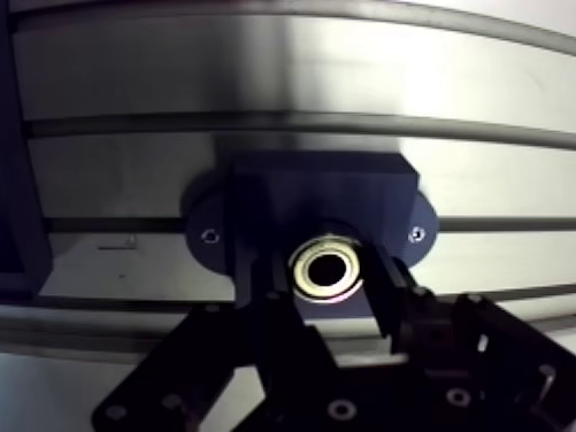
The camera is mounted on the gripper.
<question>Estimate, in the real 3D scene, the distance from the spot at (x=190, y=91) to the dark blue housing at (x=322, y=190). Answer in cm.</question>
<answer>About 6.7 cm</answer>
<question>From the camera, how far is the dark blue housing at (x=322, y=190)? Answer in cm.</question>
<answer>About 17.3 cm</answer>
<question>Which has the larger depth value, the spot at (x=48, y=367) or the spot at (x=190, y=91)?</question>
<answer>The spot at (x=48, y=367)</answer>
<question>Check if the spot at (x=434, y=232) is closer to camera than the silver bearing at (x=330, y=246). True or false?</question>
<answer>False</answer>
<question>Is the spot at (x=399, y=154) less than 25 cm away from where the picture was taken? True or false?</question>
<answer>True</answer>
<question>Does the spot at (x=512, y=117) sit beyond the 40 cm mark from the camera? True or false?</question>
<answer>False</answer>
